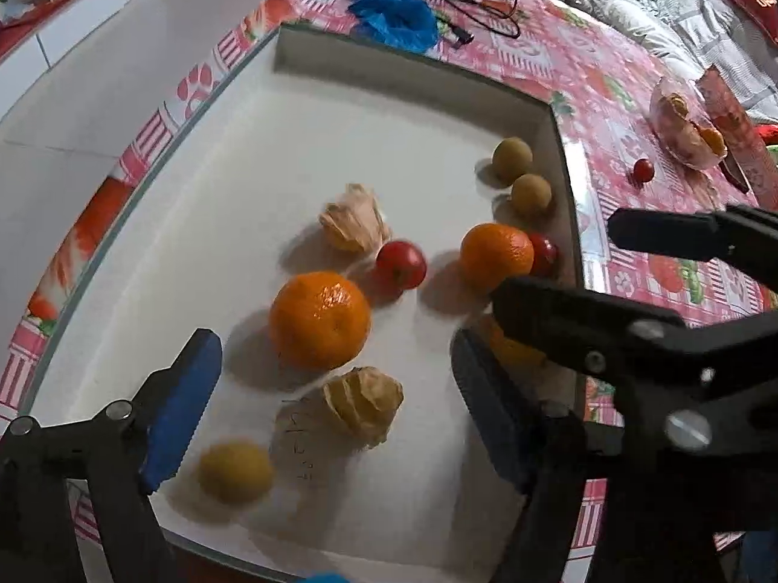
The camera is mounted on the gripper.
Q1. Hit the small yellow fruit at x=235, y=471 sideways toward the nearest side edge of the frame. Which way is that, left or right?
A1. Left

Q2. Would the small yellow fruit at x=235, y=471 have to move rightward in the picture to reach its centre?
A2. Yes

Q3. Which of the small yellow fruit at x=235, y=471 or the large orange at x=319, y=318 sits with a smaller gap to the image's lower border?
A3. The small yellow fruit

